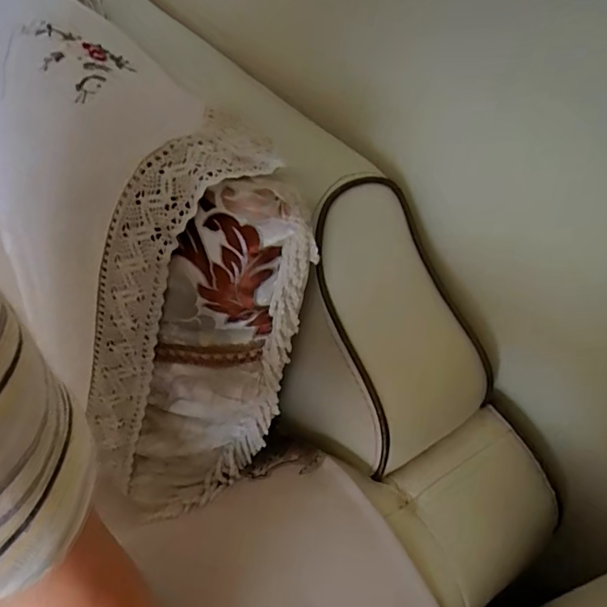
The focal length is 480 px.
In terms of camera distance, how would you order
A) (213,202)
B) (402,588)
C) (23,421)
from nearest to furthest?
1. (23,421)
2. (213,202)
3. (402,588)

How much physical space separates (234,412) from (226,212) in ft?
0.86

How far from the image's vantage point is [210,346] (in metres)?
0.50

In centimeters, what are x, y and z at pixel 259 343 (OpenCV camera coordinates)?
(-4.8, 4.3, 51.4)

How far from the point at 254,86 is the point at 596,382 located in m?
0.70

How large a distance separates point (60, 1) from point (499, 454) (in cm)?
90.2

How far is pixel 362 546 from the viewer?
0.51m

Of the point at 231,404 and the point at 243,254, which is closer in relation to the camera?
the point at 243,254

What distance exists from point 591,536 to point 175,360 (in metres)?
0.66

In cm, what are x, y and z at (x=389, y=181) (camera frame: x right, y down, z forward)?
(10.8, -15.4, 60.8)

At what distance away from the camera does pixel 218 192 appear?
397 millimetres

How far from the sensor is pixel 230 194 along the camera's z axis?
15.65 inches

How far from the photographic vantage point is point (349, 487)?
54.5cm

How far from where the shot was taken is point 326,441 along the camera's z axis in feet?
2.08

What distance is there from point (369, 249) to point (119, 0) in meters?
0.94

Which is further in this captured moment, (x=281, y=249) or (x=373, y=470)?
(x=373, y=470)

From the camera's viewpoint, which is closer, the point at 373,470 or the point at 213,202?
the point at 213,202

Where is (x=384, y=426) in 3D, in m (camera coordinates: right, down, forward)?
(0.091, 0.140, 0.544)

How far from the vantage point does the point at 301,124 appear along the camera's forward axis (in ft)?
2.44

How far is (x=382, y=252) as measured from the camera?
2.122 feet

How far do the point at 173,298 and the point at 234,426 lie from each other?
20.4cm

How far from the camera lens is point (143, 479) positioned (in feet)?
2.01

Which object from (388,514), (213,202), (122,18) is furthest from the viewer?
(122,18)
